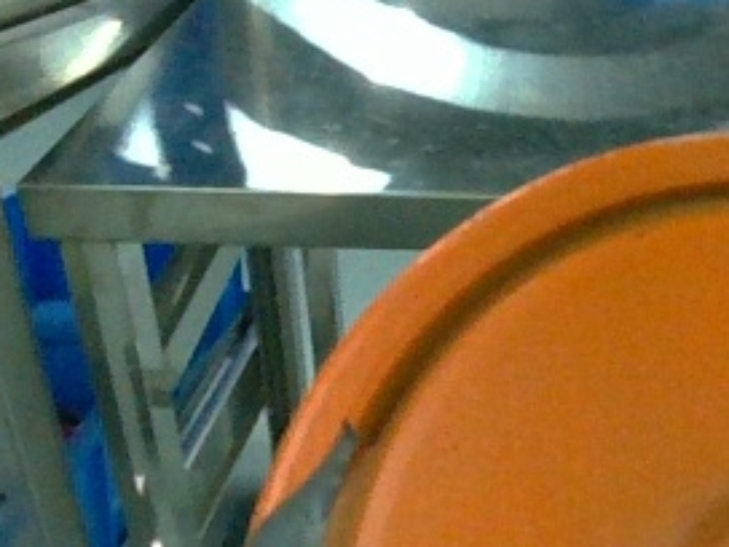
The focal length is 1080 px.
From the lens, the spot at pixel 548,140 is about 70.4 centimetres away.
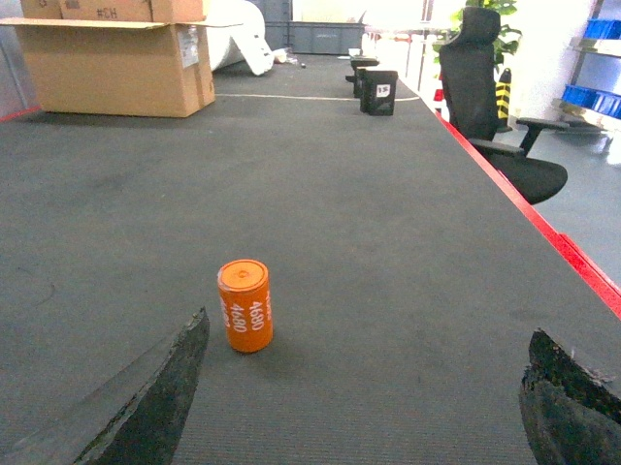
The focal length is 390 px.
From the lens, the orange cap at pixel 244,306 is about 34.2 centimetres away.
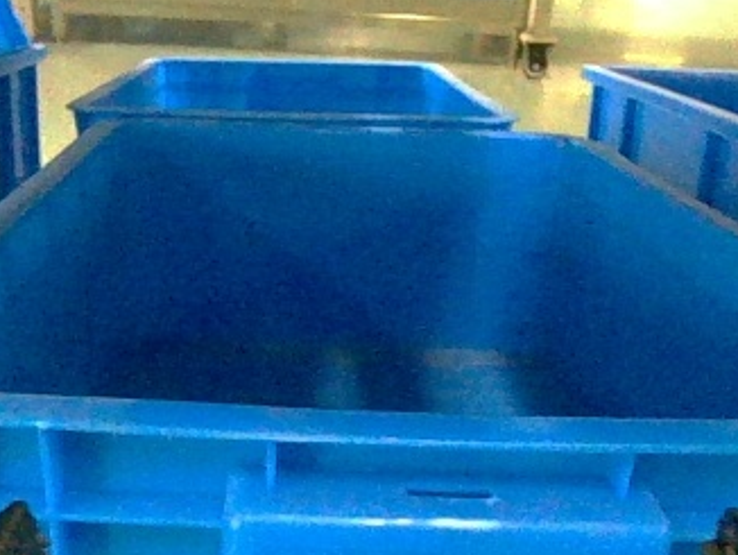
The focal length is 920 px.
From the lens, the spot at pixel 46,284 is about 40.6 centimetres away.
